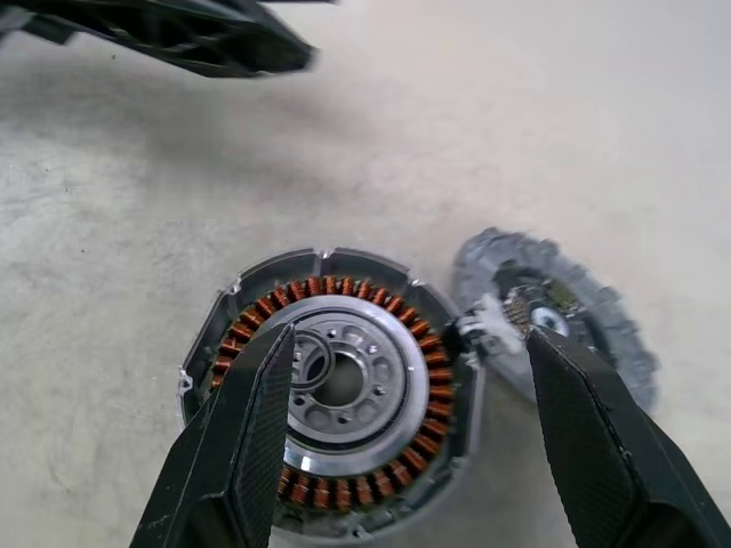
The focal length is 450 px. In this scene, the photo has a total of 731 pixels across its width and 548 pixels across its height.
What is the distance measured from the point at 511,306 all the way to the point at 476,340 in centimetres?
2.9

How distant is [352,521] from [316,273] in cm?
7.2

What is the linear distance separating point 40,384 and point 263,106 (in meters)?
0.155

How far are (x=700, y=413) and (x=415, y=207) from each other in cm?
13.1

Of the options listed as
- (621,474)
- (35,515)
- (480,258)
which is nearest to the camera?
(621,474)

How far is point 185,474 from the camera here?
2.48 inches

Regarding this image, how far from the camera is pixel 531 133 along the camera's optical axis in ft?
0.818

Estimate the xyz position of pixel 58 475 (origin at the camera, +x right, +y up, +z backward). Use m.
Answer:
(-0.079, -0.053, -0.117)

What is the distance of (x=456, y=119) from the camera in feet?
0.805

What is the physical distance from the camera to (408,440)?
12.1 centimetres

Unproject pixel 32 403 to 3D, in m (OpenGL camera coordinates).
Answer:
(-0.092, -0.036, -0.126)

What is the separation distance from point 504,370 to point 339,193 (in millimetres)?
104

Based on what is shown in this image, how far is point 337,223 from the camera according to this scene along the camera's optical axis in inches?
7.32

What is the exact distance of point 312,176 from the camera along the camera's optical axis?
0.656 ft

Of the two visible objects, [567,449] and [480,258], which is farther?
[480,258]

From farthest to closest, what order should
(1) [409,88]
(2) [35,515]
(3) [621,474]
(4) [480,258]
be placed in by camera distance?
(1) [409,88] → (4) [480,258] → (2) [35,515] → (3) [621,474]

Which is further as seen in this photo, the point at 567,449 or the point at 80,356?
the point at 80,356

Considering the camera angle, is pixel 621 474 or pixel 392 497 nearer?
pixel 621 474

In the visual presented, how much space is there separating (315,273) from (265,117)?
11.0 centimetres

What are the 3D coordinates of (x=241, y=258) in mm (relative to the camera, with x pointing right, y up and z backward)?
(-44, 6, -167)

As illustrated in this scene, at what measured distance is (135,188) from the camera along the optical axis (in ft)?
0.584

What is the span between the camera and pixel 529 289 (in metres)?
0.168

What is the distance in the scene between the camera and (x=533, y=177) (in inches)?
8.90
